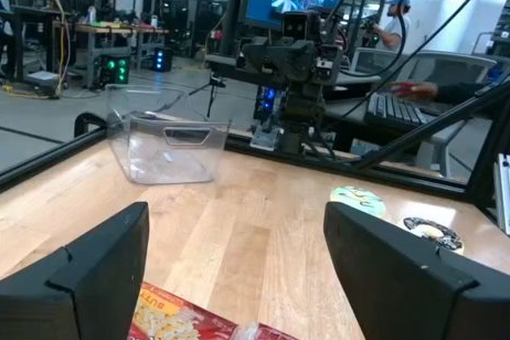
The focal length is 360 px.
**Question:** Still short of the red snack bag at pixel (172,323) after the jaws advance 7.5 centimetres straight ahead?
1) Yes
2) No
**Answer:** 1

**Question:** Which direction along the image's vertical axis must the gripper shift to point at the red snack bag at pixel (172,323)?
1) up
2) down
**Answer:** 2

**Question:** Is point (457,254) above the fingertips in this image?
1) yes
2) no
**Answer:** 2

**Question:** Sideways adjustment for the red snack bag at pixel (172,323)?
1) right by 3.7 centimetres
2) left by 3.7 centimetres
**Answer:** 2

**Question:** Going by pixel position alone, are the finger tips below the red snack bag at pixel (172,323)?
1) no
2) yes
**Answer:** 1

